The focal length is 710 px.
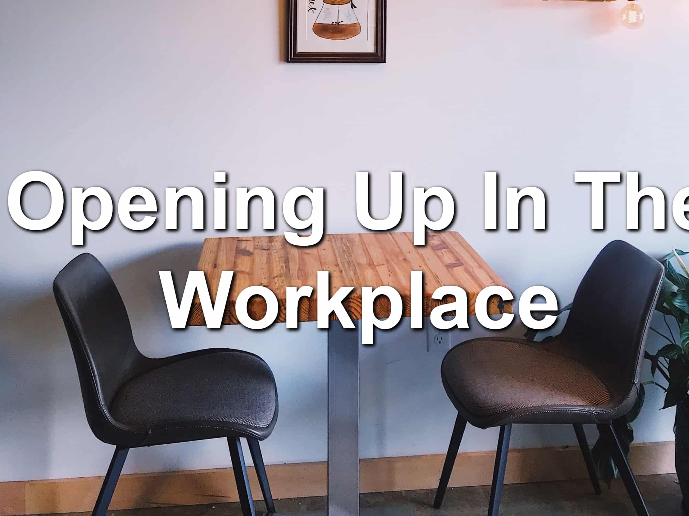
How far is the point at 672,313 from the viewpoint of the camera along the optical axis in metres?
2.06

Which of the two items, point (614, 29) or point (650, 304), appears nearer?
point (650, 304)

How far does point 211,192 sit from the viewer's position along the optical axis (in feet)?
6.90

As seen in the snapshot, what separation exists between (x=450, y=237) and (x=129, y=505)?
130cm

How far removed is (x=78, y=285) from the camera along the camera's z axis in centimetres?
170

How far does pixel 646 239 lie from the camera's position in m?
2.27

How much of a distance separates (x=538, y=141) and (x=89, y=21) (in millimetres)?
1348

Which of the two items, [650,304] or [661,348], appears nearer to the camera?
[650,304]

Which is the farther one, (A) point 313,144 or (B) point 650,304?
(A) point 313,144

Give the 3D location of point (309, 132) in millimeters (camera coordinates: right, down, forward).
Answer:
(-103, -370, 2089)

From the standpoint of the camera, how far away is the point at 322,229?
2.14m

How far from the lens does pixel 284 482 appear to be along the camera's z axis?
7.47 ft

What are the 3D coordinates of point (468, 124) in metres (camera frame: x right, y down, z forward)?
(0.37, -0.40, 2.13)

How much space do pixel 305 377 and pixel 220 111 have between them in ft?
2.80

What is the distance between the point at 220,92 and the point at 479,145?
78 cm

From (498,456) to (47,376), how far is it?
1354 millimetres

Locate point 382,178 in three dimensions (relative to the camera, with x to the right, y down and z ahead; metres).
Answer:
(0.11, -0.24, 2.14)

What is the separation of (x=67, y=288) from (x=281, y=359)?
0.79 m

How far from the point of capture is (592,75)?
2141mm

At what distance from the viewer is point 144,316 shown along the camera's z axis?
7.09 ft

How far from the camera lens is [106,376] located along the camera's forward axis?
1.74 meters
